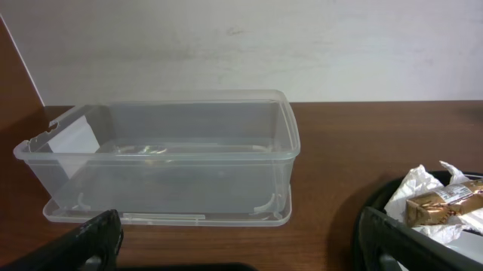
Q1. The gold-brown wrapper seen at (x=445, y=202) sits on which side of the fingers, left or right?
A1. right

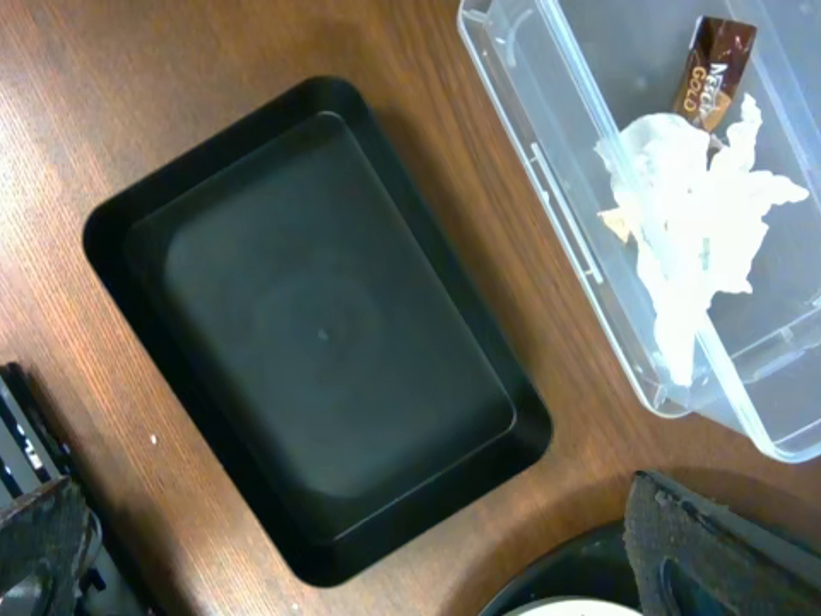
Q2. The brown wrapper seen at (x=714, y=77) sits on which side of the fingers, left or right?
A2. right

